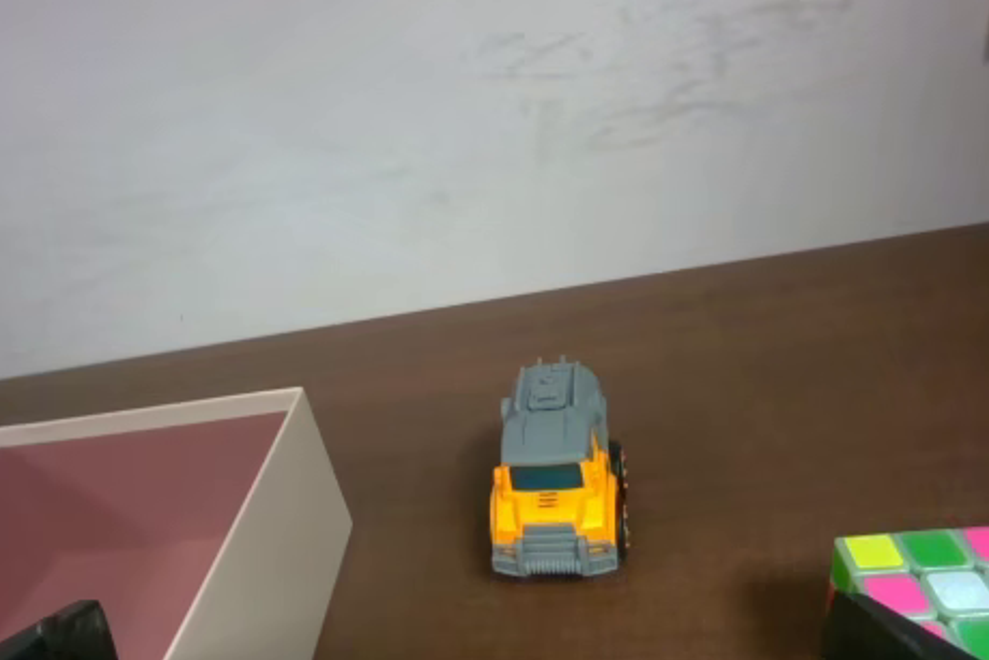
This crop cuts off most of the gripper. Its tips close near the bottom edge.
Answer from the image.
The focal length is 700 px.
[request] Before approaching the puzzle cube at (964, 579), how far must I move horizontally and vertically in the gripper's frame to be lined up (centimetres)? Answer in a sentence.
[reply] Shift 16.4 cm to the right and 7.8 cm down.
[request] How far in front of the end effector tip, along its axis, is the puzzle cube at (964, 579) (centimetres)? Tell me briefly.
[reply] Roughly 10.4 cm ahead of the tips.
